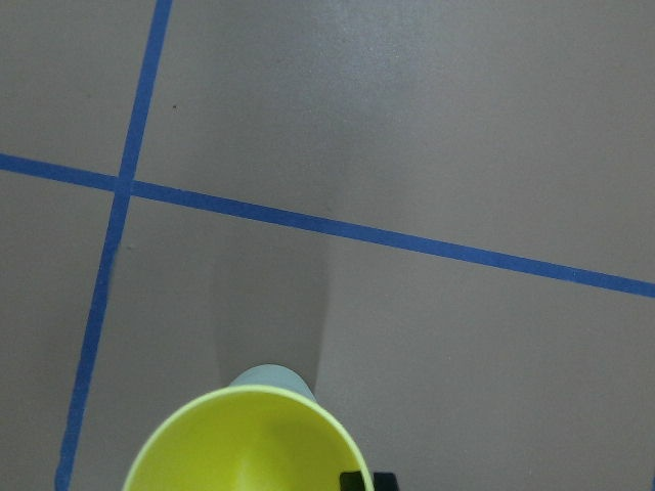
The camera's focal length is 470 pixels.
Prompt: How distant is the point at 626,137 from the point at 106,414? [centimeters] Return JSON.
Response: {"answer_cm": 40.1}

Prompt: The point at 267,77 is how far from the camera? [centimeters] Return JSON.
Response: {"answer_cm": 31.2}

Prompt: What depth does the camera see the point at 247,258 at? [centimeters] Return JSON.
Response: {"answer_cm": 31.2}

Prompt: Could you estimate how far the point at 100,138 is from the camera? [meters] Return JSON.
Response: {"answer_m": 0.304}

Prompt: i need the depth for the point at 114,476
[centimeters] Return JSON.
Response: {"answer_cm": 30.6}

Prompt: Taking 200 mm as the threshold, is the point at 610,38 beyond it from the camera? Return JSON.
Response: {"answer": true}

